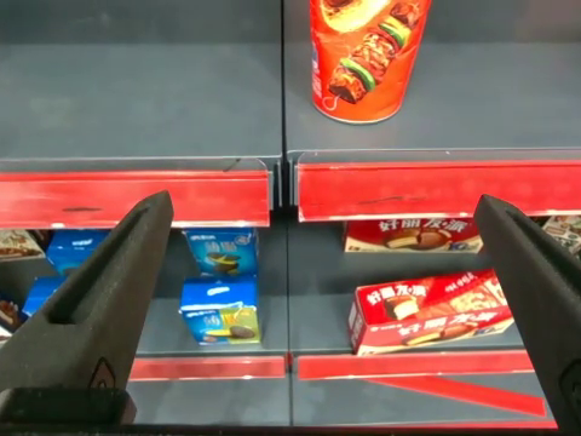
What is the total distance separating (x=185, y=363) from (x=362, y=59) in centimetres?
50.7

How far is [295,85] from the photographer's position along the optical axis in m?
0.316

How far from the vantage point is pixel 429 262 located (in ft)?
2.203

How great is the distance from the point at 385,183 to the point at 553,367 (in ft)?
0.692

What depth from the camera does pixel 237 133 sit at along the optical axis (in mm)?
289

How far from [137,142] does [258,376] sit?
0.434m

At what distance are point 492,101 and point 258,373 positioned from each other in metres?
0.486

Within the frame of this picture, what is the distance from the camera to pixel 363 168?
0.286 metres

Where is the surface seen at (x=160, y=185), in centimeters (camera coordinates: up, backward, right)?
(2.3, -28.8, -9.4)

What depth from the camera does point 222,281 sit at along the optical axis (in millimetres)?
548

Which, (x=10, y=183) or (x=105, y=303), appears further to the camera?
(x=10, y=183)

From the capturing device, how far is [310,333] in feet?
2.009

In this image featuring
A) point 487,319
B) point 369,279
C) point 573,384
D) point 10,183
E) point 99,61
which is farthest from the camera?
point 369,279

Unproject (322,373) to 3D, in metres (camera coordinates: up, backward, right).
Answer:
(-0.237, -0.600, 0.049)

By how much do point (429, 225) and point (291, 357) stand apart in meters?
0.296

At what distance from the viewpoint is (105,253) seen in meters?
0.092

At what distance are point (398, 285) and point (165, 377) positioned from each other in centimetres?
37.4

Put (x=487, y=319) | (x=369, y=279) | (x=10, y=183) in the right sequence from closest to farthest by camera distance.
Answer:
(x=10, y=183)
(x=487, y=319)
(x=369, y=279)

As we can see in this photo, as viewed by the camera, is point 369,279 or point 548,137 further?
point 369,279

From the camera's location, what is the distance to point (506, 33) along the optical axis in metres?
0.359

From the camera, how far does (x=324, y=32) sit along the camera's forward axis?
26.3 centimetres

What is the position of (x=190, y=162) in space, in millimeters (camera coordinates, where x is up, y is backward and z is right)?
(39, -283, -71)

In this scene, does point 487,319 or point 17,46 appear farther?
point 487,319
